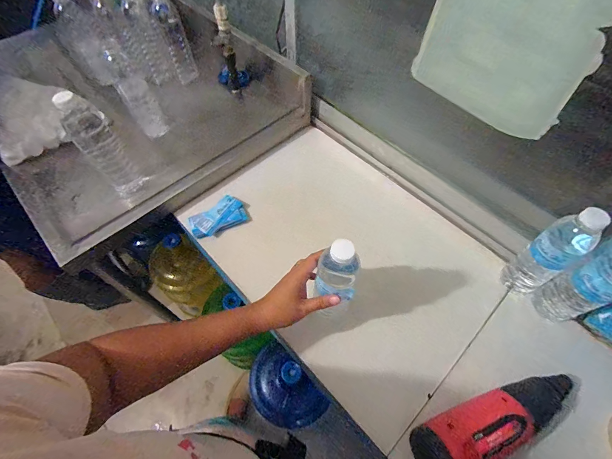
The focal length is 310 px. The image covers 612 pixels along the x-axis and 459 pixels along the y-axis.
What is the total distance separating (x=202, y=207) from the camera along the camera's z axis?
66.6 cm

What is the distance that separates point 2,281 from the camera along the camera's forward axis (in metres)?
1.27

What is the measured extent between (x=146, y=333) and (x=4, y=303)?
1409 millimetres

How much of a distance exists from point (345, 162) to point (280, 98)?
0.27m

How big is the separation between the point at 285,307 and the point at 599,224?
1.471ft

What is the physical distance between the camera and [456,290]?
1.896 ft

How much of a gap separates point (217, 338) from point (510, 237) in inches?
20.92

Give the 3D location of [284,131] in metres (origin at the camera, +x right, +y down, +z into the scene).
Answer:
(-0.052, -0.241, 0.759)

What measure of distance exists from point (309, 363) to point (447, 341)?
24.0cm

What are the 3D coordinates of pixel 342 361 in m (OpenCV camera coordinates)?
(0.062, 0.222, 0.520)

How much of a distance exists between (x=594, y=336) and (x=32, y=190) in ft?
3.68

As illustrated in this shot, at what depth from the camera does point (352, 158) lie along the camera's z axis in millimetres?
760

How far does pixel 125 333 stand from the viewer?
371 millimetres

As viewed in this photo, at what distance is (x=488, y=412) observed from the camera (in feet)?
1.34

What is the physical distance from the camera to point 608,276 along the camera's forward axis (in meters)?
0.44

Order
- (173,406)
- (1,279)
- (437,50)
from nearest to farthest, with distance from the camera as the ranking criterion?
(437,50) < (173,406) < (1,279)

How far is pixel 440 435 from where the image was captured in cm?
40.1

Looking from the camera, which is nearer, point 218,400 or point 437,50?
point 437,50

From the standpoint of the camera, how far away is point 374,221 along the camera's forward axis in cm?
74.4

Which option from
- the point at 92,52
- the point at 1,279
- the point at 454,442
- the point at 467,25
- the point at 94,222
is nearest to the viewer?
the point at 454,442

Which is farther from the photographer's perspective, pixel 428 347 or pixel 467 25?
pixel 428 347

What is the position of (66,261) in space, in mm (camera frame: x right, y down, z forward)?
(-427, 56, 549)

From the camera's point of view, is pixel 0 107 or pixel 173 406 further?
pixel 173 406
